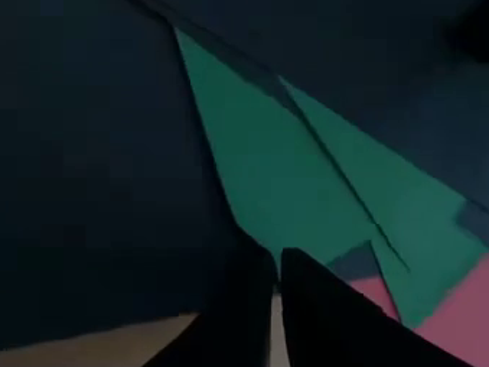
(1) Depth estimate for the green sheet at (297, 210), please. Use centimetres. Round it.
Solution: 12
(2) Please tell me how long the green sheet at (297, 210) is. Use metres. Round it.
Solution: 0.07
